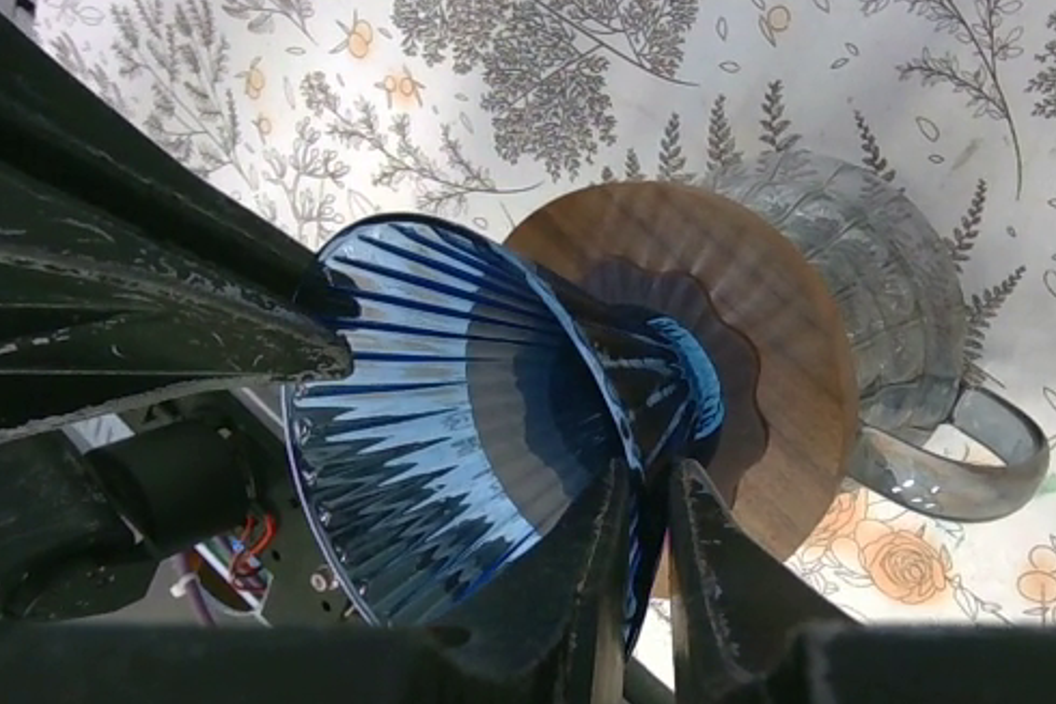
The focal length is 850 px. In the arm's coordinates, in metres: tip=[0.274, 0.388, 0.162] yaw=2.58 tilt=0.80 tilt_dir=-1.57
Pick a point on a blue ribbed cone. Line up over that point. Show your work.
Blue ribbed cone: pixel (496, 390)
Spot straight below the gripper: (732, 429)
Error right in the image ≈ -0.053 m
Error up in the image ≈ 0.005 m
Image right, in the arm's axes = (cos(yaw), sin(yaw)) = (cos(2.58), sin(2.58)) = (-0.846, 0.533)
Image up, in the arm's axes = (-sin(yaw), cos(yaw)) = (-0.533, -0.846)
Move = error right × image right + error up × image up = -0.053 × (-0.846, 0.533) + 0.005 × (-0.533, -0.846) = (0.042, -0.032) m
Target = tip + move = (0.274, 0.388) + (0.042, -0.032) = (0.316, 0.356) m
Length of the move = √(0.042² + (-0.032)²) = 0.053 m
Lined up to begin with (within 0.02 m)? 0.053 ≥ 0.02, so no
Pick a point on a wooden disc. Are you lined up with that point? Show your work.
Wooden disc: pixel (654, 224)
Spot straight below the gripper: (732, 429)
Error right in the image ≈ -0.019 m
Error up in the image ≈ 0.042 m
Image right, in the arm's axes = (cos(yaw), sin(yaw)) = (cos(2.58), sin(2.58)) = (-0.846, 0.533)
Image up, in the arm's axes = (-sin(yaw), cos(yaw)) = (-0.533, -0.846)
Move = error right × image right + error up × image up = -0.019 × (-0.846, 0.533) + 0.042 × (-0.533, -0.846) = (-0.006, -0.046) m
Target = tip + move = (0.274, 0.388) + (-0.006, -0.046) = (0.268, 0.342) m
Length of the move = √((-0.006)² + (-0.046)²) = 0.046 m
Lined up (within 0.02 m)? 0.046 ≥ 0.02, so no
